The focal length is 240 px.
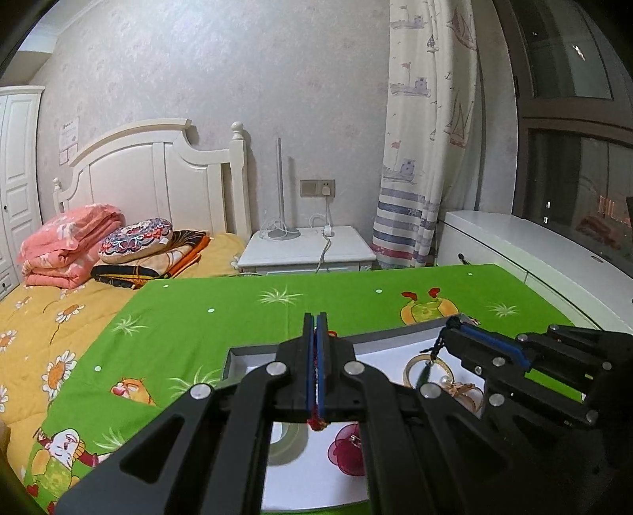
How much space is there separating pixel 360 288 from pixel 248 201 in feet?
3.106

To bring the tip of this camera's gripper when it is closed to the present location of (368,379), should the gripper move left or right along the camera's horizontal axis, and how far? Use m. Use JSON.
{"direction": "right", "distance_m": 0.018}

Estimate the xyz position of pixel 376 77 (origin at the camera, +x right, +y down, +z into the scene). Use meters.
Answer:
(0.313, -0.951, 0.979)

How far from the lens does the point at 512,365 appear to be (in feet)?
0.274

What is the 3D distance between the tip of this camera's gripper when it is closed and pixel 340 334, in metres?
0.189

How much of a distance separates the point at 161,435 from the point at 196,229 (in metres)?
1.309

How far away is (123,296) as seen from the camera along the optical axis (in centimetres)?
67.2

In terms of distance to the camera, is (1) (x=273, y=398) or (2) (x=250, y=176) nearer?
(1) (x=273, y=398)

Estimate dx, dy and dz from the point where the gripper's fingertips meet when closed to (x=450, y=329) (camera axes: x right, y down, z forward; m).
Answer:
(0.085, 0.009, 0.003)

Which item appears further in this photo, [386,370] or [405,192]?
[405,192]

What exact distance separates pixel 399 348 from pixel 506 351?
7.30 inches

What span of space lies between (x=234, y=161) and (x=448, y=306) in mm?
1076

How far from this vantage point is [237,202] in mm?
1150

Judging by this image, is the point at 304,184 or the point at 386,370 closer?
the point at 386,370

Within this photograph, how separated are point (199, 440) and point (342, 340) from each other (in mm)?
71

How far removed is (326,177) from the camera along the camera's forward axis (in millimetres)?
1183

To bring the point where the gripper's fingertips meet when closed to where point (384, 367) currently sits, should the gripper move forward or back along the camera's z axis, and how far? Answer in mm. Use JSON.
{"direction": "forward", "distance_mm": 113}

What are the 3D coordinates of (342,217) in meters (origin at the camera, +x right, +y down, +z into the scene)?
(0.138, -0.228, 1.266)

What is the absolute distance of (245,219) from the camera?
1187mm

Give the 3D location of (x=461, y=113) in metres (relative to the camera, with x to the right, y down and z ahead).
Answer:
(0.468, -0.471, 0.575)

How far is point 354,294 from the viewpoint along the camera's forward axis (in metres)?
0.395

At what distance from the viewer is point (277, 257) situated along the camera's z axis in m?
0.918

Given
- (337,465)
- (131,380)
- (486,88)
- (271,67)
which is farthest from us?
(271,67)

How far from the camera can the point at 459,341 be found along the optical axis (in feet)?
0.410

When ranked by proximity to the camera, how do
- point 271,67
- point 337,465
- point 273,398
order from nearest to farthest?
point 273,398 < point 337,465 < point 271,67

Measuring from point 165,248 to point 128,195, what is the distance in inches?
23.26

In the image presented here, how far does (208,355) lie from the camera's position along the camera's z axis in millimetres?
264
